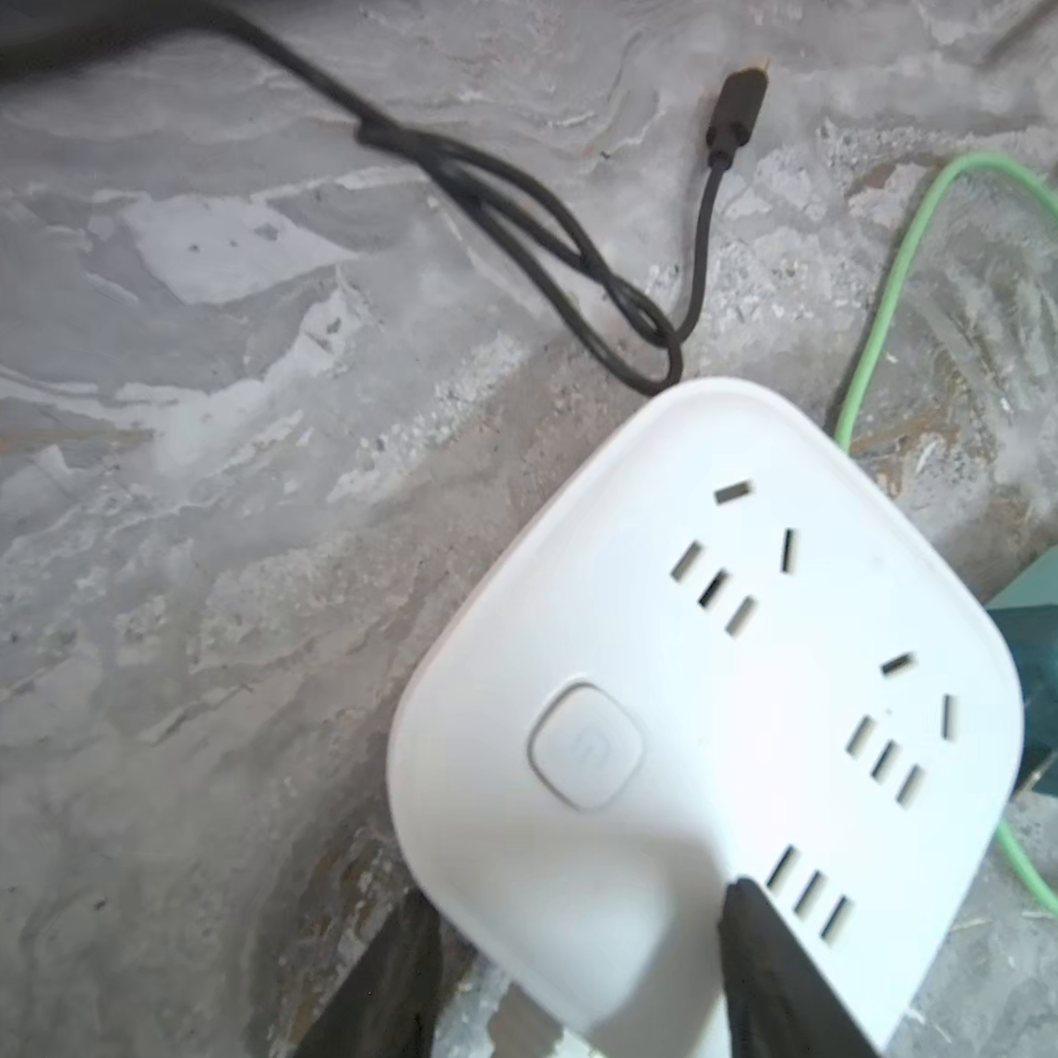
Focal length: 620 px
Is the socket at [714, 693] narrower than a width of 0.21 m? Format: JSON
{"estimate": true}
camera fixed. does the socket move left or right to get centred horizontally? Format: JSON
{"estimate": "left"}
